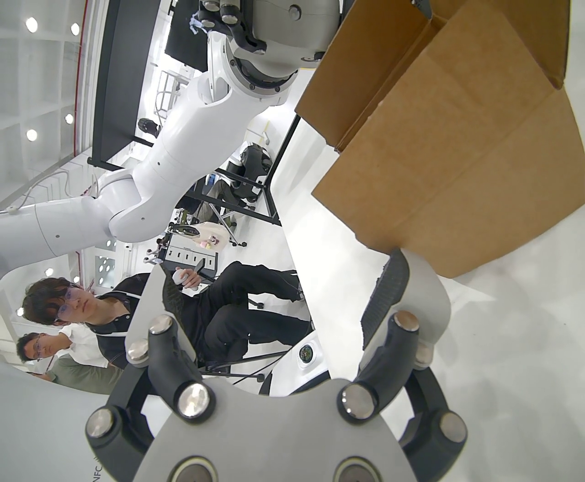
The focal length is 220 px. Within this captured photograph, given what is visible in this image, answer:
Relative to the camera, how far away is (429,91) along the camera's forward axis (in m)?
0.07

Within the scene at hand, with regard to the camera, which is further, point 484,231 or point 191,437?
point 484,231

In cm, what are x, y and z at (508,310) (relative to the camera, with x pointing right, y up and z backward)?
(11.8, -3.5, -11.0)

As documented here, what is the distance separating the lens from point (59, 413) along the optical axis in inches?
9.46

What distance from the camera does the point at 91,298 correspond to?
0.80m

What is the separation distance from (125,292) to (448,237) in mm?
1107

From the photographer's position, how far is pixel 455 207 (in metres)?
0.10

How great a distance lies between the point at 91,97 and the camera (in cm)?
404.2

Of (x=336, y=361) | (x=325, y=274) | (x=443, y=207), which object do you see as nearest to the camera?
(x=443, y=207)

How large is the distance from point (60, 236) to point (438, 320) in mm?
477

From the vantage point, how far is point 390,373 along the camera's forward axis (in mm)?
62

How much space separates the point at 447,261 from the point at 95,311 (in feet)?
3.46

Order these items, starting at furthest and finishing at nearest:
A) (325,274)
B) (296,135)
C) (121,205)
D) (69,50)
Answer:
1. (69,50)
2. (296,135)
3. (121,205)
4. (325,274)

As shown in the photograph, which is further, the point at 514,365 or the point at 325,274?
the point at 325,274

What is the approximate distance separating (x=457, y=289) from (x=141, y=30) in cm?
103.1

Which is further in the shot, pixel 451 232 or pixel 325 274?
pixel 325 274

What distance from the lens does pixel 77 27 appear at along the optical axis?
339.4cm

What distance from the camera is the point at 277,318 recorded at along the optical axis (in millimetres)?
895

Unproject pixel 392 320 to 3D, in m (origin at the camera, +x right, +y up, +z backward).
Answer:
(0.036, -0.026, -0.073)

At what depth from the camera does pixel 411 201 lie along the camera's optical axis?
0.10m

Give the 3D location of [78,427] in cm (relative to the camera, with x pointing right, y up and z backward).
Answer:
(-23.9, -21.4, -24.2)

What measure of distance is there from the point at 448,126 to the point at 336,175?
4.4cm

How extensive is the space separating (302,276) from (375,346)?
0.22m
